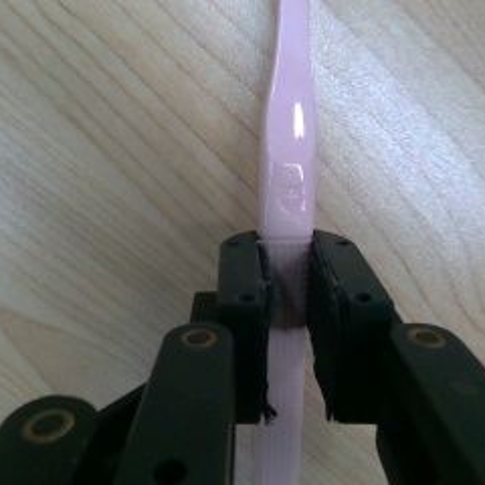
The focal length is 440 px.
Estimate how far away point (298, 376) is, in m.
0.099
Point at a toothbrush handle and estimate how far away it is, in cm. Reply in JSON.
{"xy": [289, 140], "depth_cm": 8.8}
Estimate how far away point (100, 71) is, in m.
0.111
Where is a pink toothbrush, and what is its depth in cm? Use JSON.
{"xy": [285, 192], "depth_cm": 9.0}
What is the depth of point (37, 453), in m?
0.052
